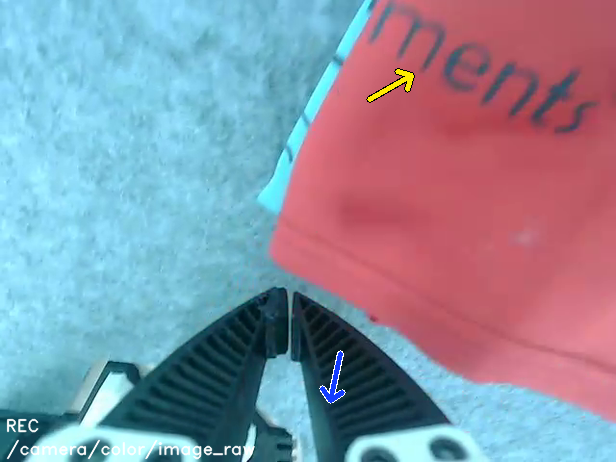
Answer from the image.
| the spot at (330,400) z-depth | 0.09 m. |
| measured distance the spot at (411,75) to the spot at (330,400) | 0.09 m. |
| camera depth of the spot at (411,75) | 0.13 m. |
